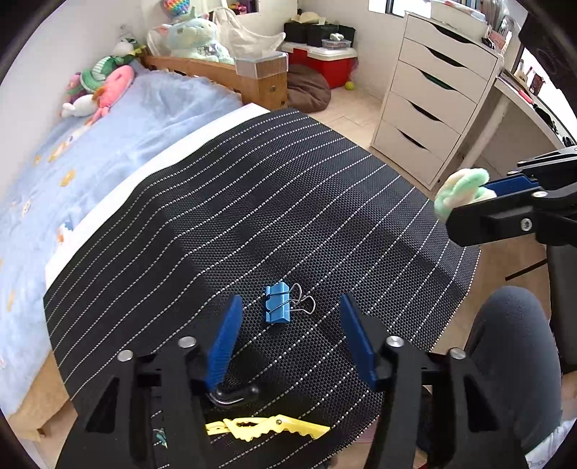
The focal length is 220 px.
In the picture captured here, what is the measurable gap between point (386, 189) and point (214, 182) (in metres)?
0.167

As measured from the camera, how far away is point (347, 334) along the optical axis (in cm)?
10.1

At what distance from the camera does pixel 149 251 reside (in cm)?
16.6

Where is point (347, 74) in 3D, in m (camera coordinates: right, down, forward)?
(0.382, -1.153, 1.141)

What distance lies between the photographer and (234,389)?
116 mm

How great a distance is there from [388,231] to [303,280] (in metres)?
0.083

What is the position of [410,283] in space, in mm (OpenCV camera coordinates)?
(93, 30, 154)

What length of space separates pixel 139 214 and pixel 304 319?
0.599ft

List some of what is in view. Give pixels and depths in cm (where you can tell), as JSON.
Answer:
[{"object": "desk", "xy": [519, 105]}, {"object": "red cooler", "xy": [324, 61], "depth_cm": 96.1}, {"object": "wooden bed", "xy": [230, 77], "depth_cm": 31.9}, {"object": "light blue blanket", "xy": [119, 144], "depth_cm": 36.4}]

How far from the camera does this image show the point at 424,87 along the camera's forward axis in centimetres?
53.0

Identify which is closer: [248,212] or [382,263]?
[382,263]

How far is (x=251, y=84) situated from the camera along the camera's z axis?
279mm

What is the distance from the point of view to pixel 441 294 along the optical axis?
148mm

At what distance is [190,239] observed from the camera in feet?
0.549

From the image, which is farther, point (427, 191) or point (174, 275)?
point (427, 191)

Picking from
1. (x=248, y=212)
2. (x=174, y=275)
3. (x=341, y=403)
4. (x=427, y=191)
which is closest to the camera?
(x=341, y=403)

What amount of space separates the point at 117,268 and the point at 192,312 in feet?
0.317

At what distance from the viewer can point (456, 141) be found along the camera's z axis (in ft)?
1.897
